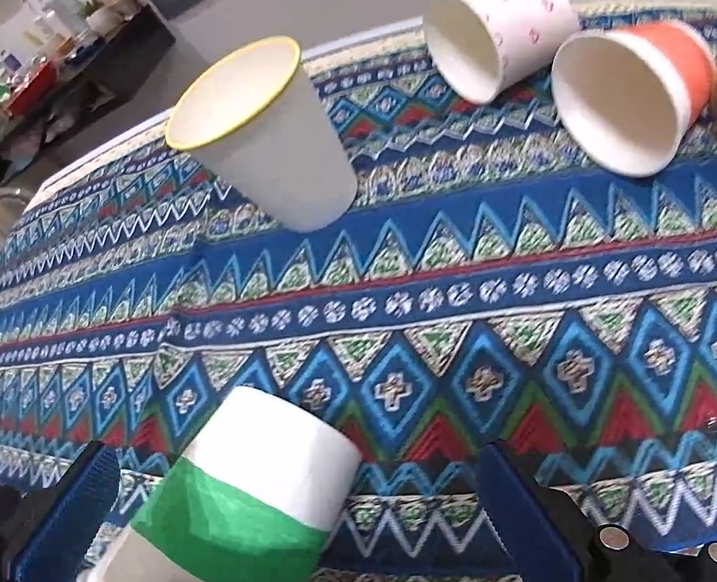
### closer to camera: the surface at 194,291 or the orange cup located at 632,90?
orange cup located at 632,90

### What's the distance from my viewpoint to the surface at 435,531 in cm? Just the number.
13.9

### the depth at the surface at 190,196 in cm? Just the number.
31.5

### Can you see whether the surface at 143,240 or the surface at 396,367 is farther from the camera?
surface at 143,240

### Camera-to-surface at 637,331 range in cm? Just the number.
15.2

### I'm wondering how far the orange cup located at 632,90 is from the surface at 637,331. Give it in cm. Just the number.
11.0

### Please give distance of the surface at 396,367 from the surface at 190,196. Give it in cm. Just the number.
22.0

